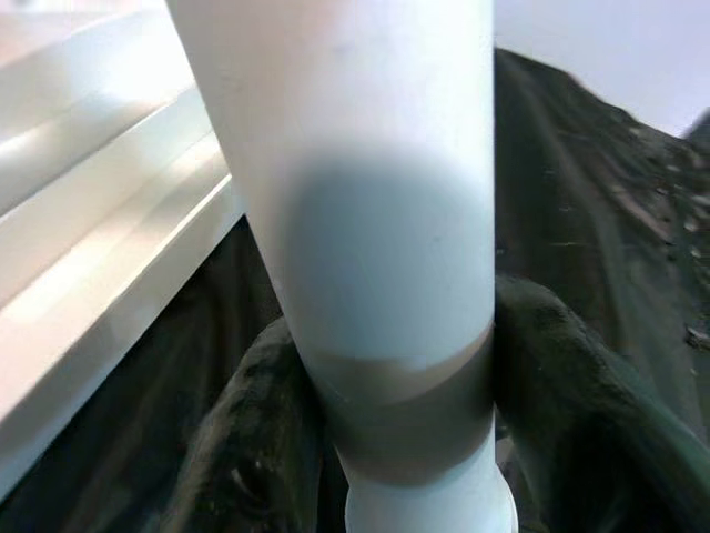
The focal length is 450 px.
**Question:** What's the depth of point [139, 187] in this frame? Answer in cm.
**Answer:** 19.2 centimeters, roughly.

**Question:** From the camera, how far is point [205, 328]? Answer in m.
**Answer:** 0.170 meters, roughly.

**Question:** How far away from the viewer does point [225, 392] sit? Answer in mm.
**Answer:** 65 millimeters from the camera.

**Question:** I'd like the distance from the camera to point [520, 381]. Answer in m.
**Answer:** Around 0.068 meters.

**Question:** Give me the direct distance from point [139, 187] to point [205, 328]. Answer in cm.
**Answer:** Best guess: 7.1 centimeters.

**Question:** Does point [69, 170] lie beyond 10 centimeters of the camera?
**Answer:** yes

